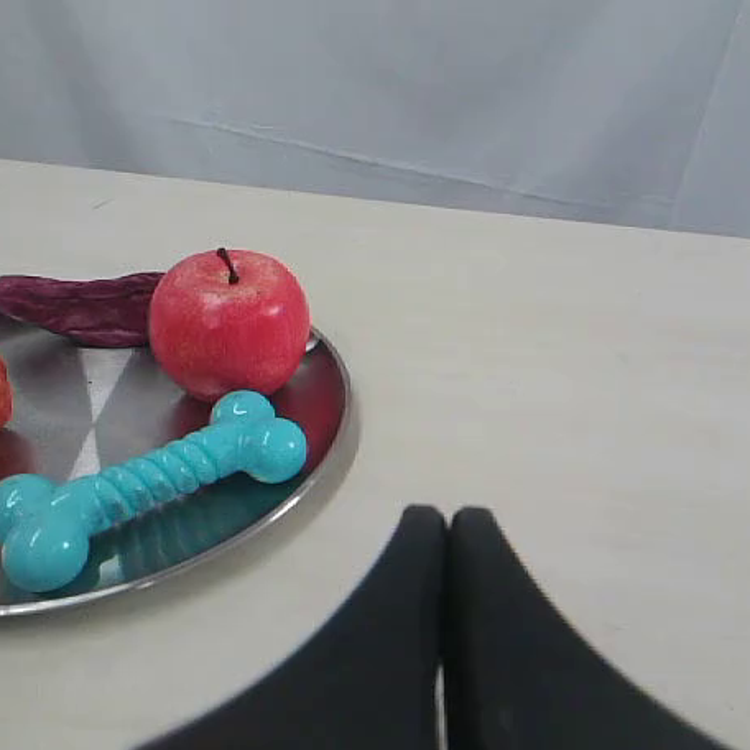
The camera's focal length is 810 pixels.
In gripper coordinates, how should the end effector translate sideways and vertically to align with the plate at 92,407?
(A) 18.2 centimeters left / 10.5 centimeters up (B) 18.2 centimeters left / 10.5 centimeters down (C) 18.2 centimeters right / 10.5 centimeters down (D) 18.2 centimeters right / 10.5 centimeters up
B
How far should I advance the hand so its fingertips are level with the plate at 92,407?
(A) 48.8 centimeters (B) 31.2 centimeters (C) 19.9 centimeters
B
